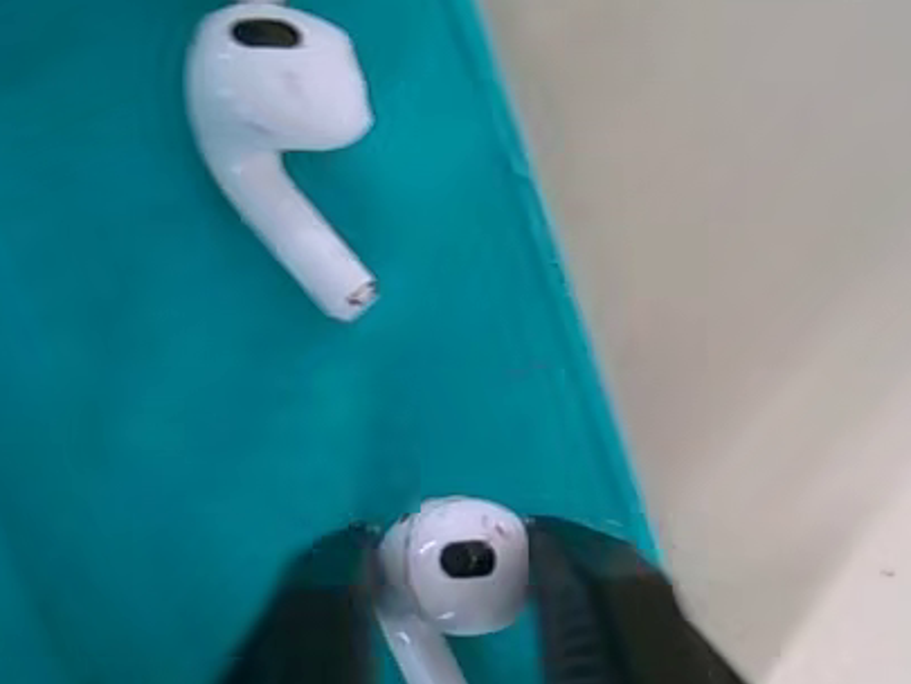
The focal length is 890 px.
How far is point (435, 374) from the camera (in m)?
0.114
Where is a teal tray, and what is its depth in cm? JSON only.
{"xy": [39, 421], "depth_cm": 11.1}
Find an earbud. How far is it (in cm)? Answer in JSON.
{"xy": [273, 73], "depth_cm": 8.8}
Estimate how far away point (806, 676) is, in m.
0.131
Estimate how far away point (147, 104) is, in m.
0.103
